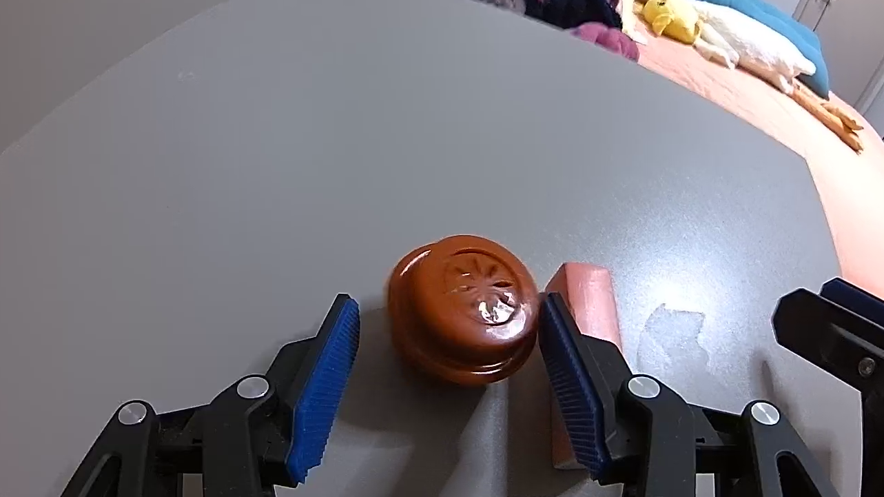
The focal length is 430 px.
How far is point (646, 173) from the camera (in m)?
0.213
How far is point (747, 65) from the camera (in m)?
1.180
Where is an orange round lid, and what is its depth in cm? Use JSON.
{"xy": [461, 298], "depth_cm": 10.6}
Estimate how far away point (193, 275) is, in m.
0.133
